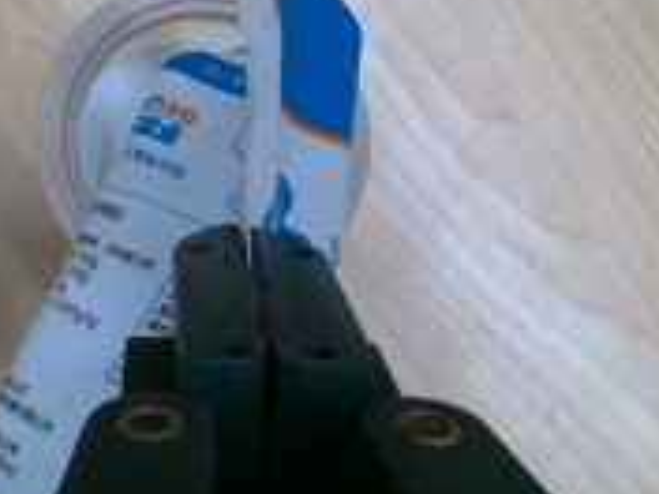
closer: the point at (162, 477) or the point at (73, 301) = The point at (162, 477)
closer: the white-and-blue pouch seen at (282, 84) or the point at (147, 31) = The white-and-blue pouch seen at (282, 84)
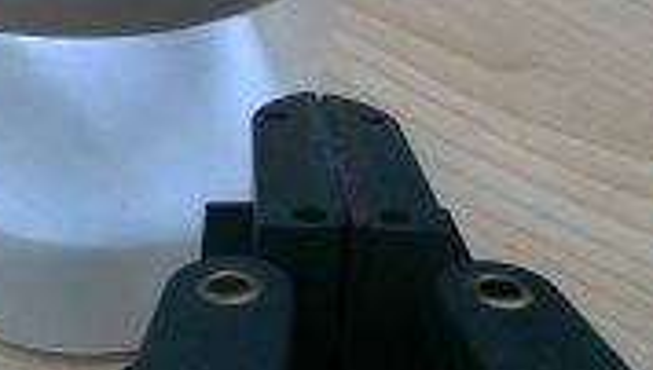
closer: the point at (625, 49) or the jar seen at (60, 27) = The jar seen at (60, 27)
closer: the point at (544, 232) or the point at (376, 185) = The point at (376, 185)
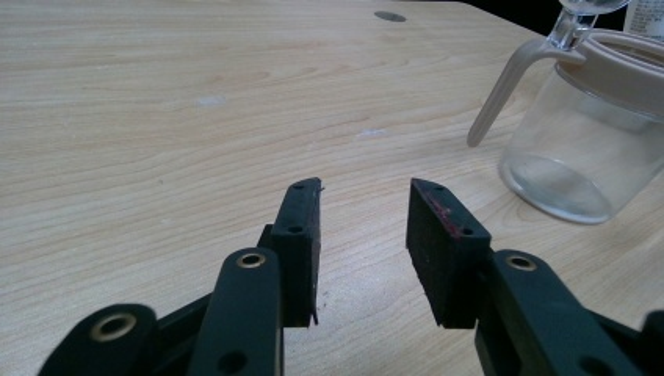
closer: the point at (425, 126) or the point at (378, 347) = The point at (378, 347)
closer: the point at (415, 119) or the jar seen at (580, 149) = The jar seen at (580, 149)
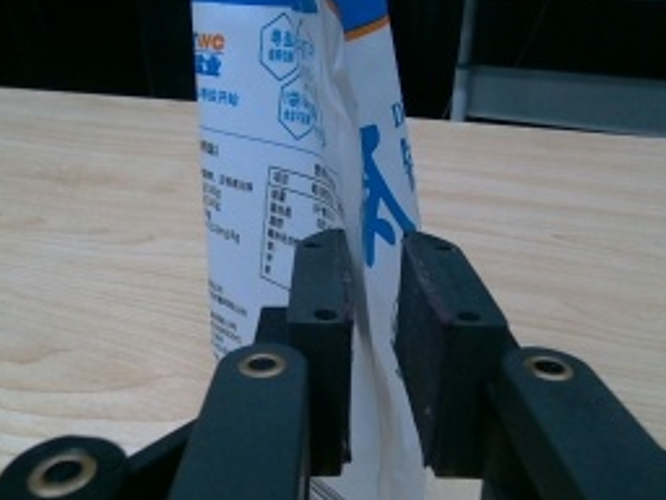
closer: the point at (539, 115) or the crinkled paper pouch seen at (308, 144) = The crinkled paper pouch seen at (308, 144)
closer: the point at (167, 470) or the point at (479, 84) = The point at (167, 470)
